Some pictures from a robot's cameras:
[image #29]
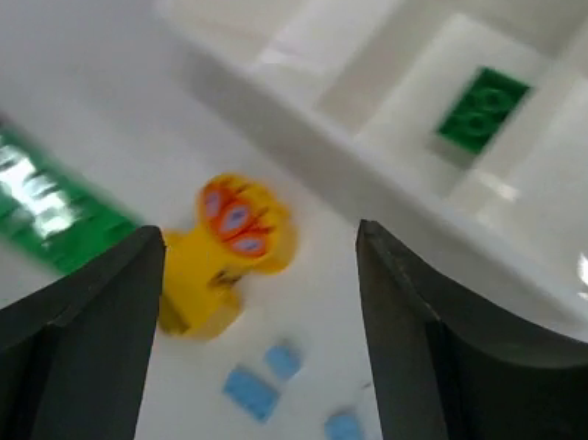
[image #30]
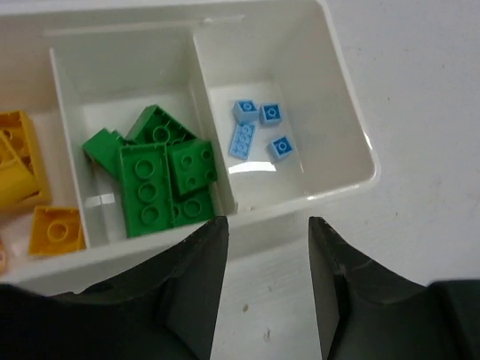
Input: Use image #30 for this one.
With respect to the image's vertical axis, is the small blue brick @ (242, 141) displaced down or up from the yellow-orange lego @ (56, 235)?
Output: up
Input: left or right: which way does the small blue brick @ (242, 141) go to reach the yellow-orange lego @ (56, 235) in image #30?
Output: left
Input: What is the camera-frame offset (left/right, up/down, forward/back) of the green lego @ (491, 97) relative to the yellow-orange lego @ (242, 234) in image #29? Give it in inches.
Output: 5.2 inches to the right, 3.0 inches up and 0.9 inches back
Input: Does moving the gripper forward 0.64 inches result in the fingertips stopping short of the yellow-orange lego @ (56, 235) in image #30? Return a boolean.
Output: true
